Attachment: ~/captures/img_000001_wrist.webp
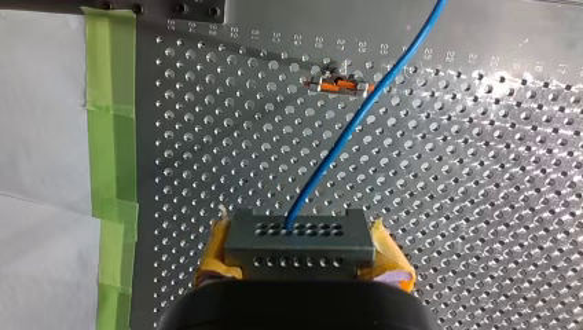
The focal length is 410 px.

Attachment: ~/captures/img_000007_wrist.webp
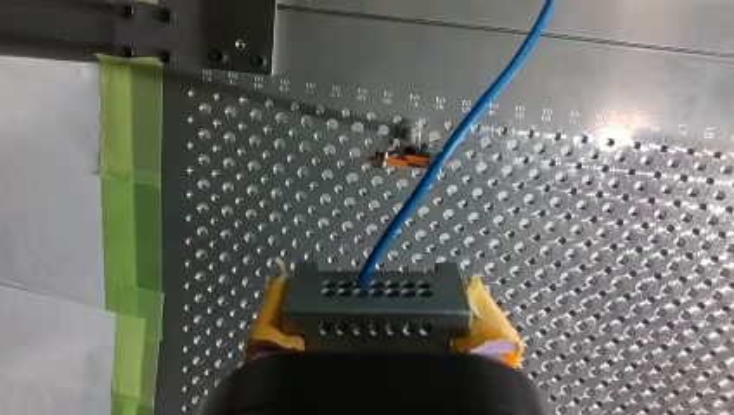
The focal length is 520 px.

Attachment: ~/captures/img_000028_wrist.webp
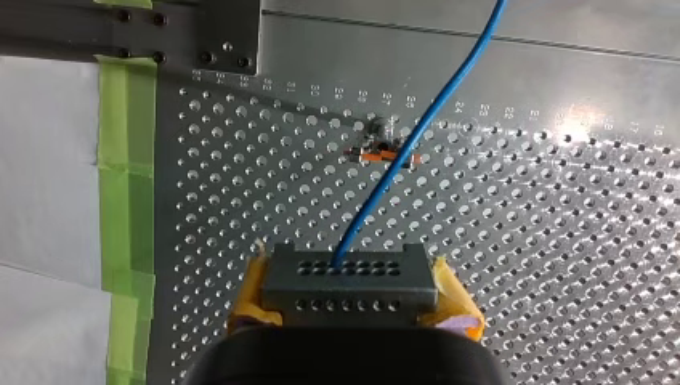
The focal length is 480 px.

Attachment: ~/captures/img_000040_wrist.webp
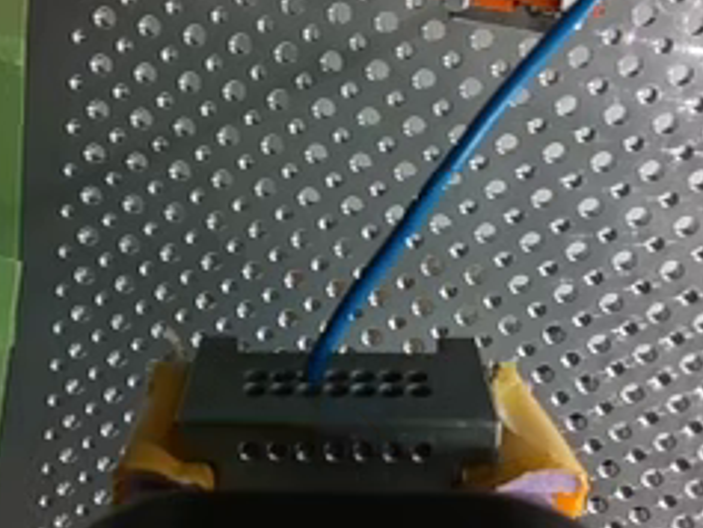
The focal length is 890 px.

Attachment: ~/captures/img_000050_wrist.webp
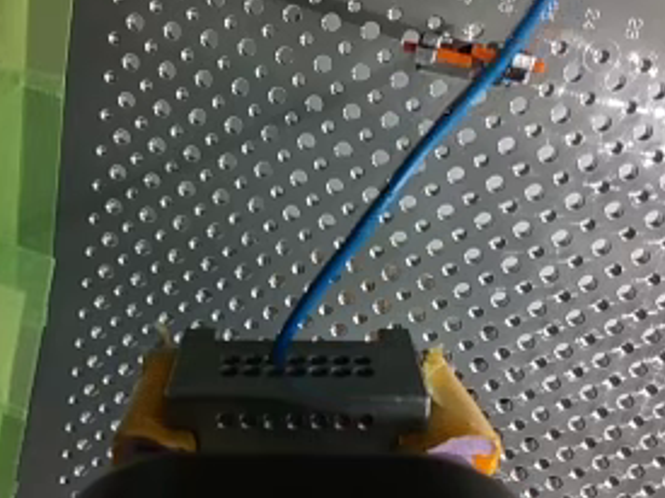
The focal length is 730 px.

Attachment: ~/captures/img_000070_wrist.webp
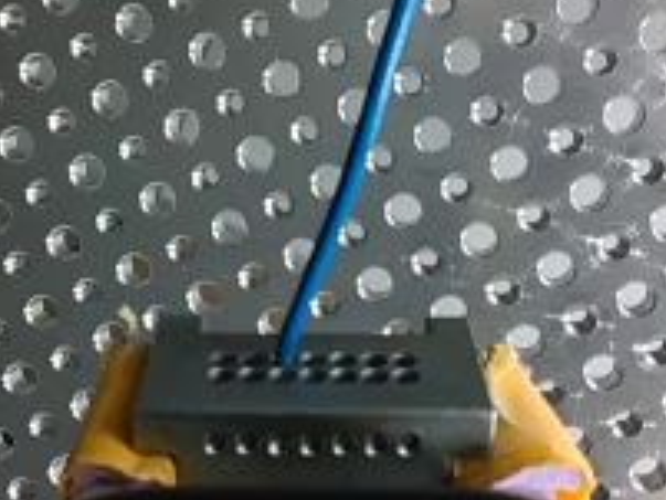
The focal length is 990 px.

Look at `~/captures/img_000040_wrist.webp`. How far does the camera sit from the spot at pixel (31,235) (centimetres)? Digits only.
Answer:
41.9
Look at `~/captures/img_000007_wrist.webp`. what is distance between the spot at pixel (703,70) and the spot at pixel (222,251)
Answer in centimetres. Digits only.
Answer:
39.3
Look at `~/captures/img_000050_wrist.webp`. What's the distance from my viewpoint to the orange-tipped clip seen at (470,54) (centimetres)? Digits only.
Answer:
21.5
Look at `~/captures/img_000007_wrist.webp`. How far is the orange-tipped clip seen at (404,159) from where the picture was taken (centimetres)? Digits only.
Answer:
25.0
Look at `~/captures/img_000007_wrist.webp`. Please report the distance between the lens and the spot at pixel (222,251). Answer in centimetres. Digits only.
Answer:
43.7
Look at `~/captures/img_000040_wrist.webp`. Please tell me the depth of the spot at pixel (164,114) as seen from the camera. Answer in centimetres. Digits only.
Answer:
39.4
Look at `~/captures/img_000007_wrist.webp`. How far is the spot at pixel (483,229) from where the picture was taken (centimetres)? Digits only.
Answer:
41.8
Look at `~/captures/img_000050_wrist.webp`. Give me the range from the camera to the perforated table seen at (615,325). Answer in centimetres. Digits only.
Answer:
40.1
